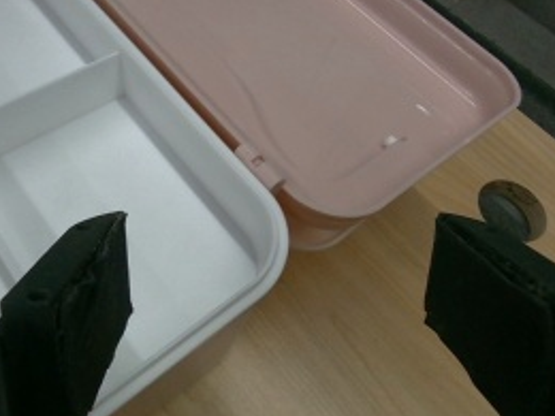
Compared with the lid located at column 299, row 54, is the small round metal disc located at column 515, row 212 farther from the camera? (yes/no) yes
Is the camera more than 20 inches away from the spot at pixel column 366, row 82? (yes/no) no
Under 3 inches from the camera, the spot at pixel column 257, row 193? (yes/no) no
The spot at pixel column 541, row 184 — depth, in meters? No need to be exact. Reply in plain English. The range from the camera to the spot at pixel column 541, row 184 is 0.35 meters.
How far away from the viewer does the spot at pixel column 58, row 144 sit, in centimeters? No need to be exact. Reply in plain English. The spot at pixel column 58, row 144 sits 19 centimeters from the camera.
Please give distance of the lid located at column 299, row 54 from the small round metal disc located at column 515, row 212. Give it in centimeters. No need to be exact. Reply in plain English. Straight-line distance, the lid located at column 299, row 54 to the small round metal disc located at column 515, row 212: 21 centimeters.
